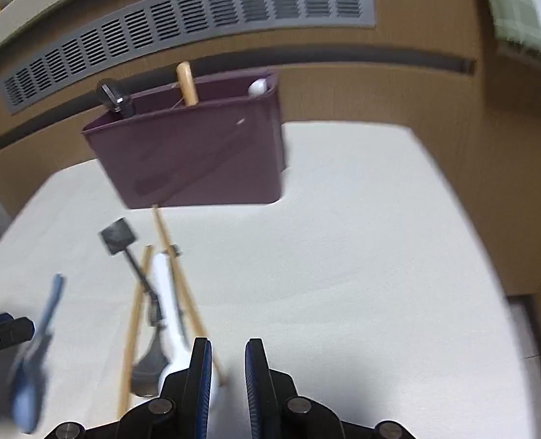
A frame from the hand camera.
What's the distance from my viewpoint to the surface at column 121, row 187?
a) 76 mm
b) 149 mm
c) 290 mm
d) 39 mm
c
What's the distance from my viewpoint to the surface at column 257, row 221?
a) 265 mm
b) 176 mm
a
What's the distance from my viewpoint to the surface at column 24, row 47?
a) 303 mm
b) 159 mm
a
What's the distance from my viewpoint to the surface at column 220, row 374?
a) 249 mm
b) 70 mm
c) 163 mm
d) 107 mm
c
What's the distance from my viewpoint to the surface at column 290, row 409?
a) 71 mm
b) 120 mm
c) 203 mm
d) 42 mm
a
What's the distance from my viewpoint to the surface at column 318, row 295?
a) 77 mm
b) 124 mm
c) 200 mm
c
